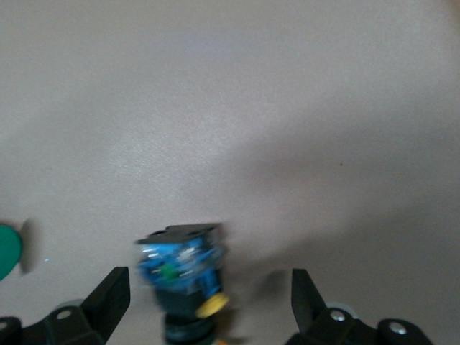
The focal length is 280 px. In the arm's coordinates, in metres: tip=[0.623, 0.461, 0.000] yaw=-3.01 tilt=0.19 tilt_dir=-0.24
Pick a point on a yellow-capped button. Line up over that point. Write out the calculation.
Yellow-capped button: at (212, 305)
Going straight down, the gripper lands at: (213, 274)
Offset right in the picture ≈ 0.004 m
Offset up in the picture ≈ -0.008 m
Picture right, in the arm's axes = (cos(yaw), sin(yaw)) = (cos(-3.01), sin(-3.01)) = (-0.991, -0.131)
Picture up, in the arm's axes = (-sin(yaw), cos(yaw)) = (0.131, -0.991)
Move = offset right * picture right + offset up * picture up = 0.004 * (-0.991, -0.131) + (-0.008) * (0.131, -0.991) = (-0.005, 0.007) m
New position = tip + move = (0.623, 0.461) + (-0.005, 0.007) = (0.618, 0.468) m
Distance to move = sqrt((-0.005)^2 + 0.007^2) = 0.009 m
Lined up already (within 0.02 m)? 0.009 < 0.02, so yes
